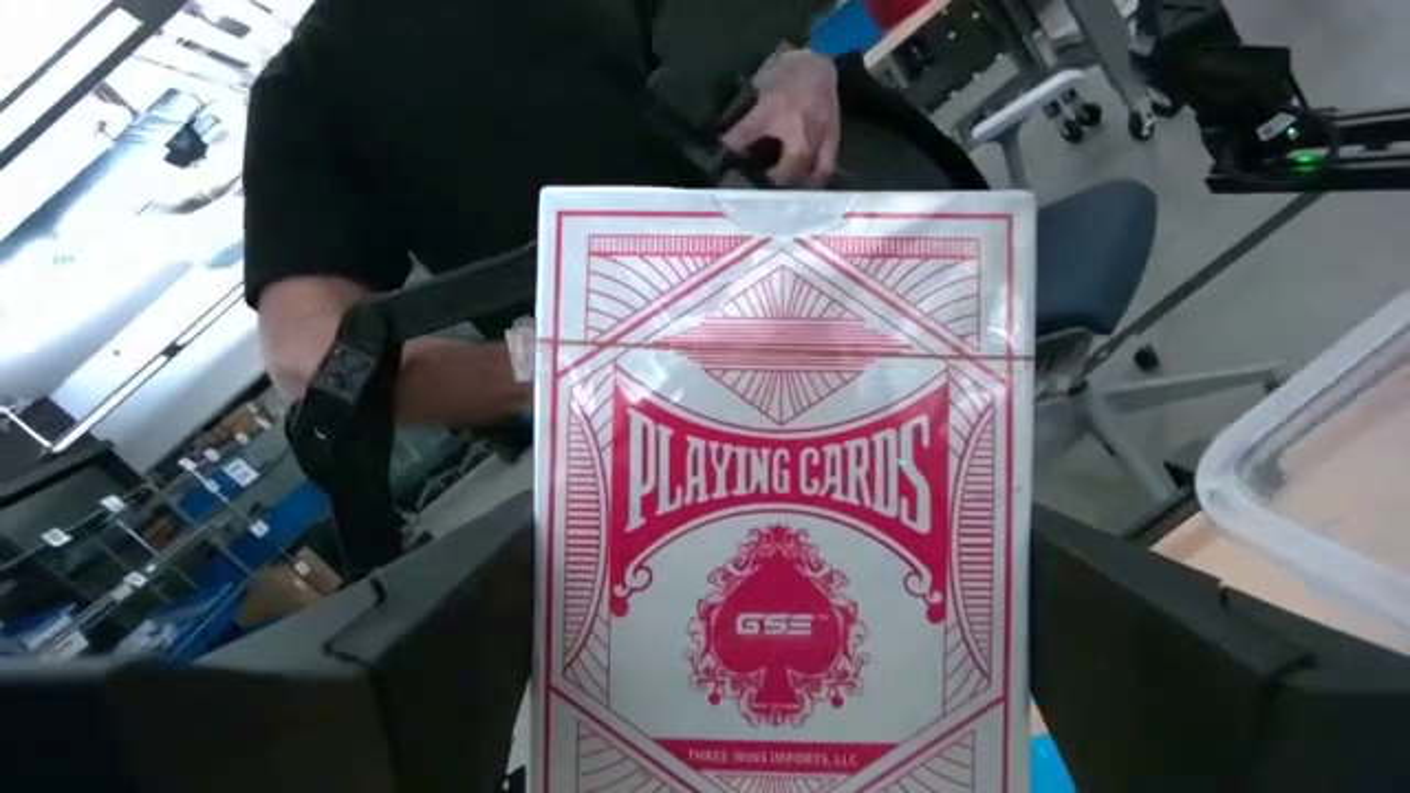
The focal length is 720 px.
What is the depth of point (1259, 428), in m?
0.23
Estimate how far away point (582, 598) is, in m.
0.09
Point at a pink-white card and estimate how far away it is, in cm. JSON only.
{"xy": [785, 362], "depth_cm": 9.1}
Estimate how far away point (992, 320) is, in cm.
9.0
